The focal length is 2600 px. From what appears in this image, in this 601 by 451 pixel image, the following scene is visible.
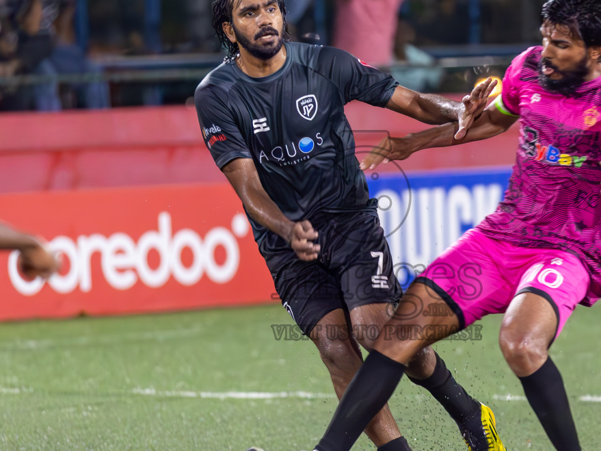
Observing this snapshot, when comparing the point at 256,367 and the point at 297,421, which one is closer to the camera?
the point at 297,421

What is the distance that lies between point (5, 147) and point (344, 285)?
14460 mm

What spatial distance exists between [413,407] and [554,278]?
4.53 meters

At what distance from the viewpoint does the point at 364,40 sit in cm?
2567

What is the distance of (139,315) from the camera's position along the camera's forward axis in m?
20.5

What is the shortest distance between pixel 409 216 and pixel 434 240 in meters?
0.44

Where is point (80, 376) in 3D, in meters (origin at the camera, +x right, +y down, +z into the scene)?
(-1.34, 0.92, 15.89)

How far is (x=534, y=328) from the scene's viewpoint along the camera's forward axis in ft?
28.6

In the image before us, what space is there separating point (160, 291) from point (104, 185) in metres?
3.66

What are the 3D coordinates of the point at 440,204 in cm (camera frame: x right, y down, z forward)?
(118, -17, 2185)

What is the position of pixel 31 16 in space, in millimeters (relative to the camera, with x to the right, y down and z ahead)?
(-2433, -1889, 23651)

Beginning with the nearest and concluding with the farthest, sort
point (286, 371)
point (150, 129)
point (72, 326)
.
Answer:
point (286, 371), point (72, 326), point (150, 129)

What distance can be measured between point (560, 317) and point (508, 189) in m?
0.85

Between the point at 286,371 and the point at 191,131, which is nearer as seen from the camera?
the point at 286,371

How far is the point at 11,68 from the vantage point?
23717 mm

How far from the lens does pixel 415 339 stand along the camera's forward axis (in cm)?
898

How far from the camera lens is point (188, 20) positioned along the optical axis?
25034 millimetres

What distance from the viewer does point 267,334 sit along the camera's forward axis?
60.8ft

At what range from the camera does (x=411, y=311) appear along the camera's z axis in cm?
905

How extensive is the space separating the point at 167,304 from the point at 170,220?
0.67 meters

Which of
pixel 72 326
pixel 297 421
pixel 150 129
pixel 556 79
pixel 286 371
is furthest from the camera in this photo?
pixel 150 129

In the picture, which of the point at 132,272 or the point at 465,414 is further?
the point at 132,272

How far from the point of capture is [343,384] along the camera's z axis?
31.8 feet
